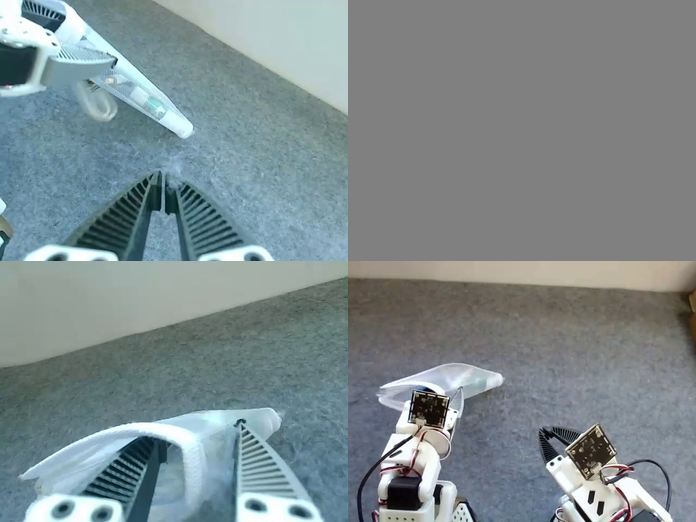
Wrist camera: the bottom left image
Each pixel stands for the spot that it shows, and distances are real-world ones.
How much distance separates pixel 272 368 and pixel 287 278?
21.0cm

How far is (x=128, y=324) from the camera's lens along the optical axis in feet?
1.616

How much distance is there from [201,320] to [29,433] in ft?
1.124

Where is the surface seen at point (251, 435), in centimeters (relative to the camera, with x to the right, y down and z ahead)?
(3.6, 2.1, 11.3)

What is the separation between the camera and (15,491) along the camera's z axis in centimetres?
30.7

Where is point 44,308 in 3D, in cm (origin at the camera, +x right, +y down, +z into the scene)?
(-23.9, -15.1, 46.0)

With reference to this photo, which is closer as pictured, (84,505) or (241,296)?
(84,505)

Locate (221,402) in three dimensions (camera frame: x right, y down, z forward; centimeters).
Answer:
(6.4, 1.6, 31.8)

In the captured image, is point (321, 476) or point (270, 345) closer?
point (321, 476)

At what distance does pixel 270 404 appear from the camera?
0.298 m

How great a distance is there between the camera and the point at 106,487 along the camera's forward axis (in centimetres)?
8.6

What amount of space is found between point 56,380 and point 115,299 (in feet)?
0.602

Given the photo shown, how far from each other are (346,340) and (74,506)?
0.386m

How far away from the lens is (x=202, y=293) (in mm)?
455

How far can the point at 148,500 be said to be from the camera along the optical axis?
0.101m

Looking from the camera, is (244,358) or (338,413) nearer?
(338,413)

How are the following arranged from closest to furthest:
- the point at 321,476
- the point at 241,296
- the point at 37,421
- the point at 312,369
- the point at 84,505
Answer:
the point at 84,505 < the point at 321,476 < the point at 312,369 < the point at 37,421 < the point at 241,296

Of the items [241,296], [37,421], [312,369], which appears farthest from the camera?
[241,296]

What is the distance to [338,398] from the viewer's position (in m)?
0.279

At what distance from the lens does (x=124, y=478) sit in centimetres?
9.2

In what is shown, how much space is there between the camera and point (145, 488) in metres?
0.097

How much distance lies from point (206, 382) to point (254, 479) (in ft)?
0.873

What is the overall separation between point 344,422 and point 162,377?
0.776 ft
